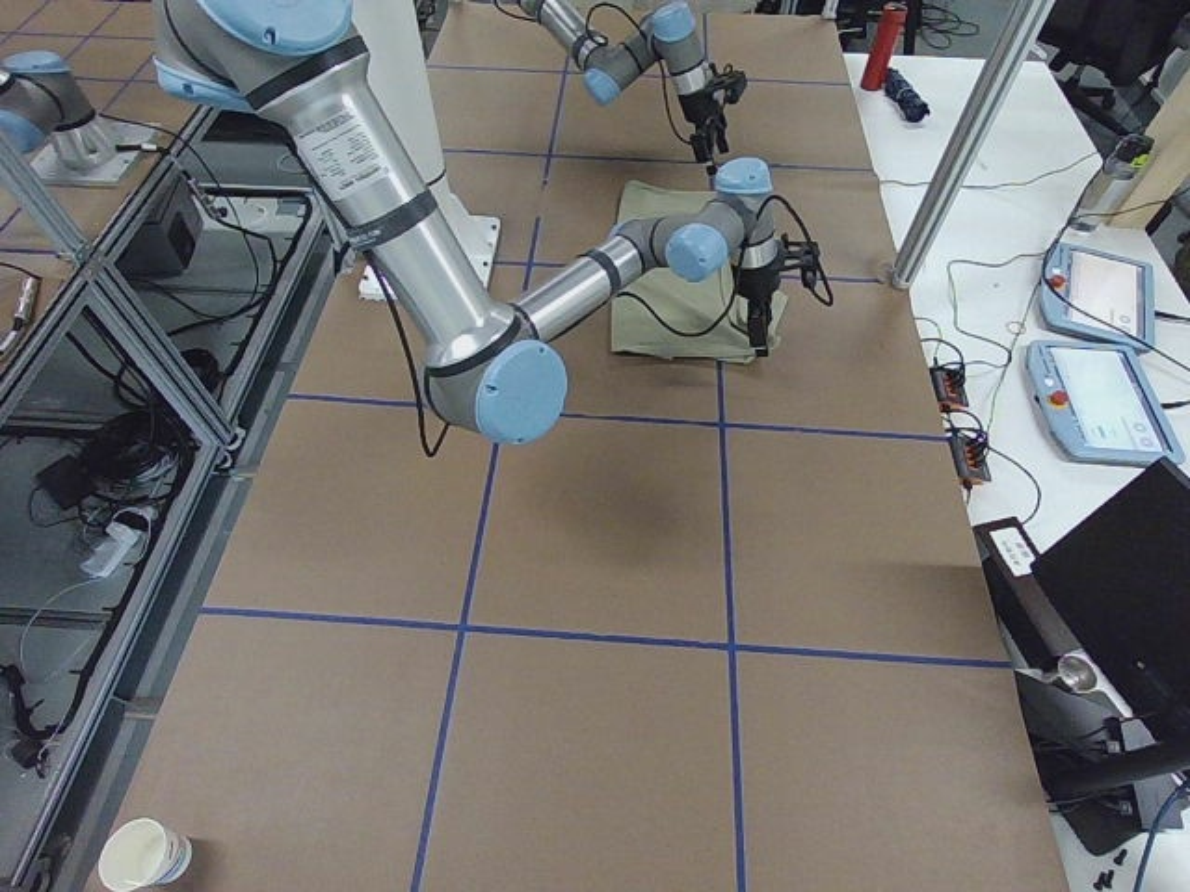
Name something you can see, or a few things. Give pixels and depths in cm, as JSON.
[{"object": "aluminium frame post", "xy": [1023, 28], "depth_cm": 101.2}, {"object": "black laptop", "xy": [1118, 580], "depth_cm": 87.5}, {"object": "red cylinder bottle", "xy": [887, 28], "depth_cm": 195.4}]
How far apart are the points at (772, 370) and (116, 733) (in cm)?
182.2
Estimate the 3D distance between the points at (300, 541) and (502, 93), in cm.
135.9
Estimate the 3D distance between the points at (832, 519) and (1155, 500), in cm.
42.4
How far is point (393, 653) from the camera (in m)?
0.999
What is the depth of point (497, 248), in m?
1.487
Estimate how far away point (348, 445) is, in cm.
120.3
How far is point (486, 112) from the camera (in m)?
1.810
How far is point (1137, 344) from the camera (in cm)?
145.0
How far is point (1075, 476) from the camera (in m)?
1.290
